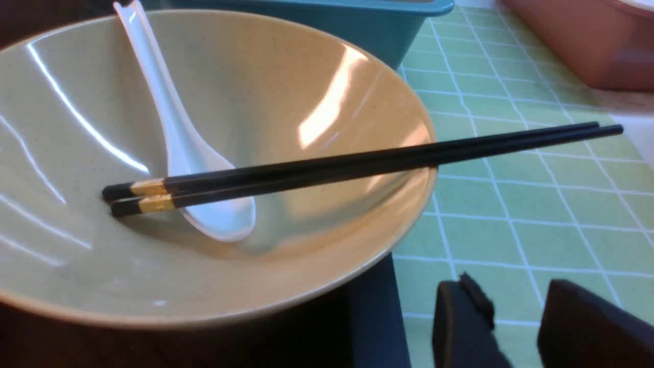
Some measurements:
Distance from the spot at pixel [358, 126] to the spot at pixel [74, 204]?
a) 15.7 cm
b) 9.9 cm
a
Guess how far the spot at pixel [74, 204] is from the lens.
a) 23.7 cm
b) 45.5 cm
a
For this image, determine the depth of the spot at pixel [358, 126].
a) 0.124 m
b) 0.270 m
b
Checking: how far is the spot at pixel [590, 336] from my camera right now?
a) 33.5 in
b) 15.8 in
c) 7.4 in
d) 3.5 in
d
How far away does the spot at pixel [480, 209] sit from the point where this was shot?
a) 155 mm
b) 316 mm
b
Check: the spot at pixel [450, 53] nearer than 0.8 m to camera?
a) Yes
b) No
a
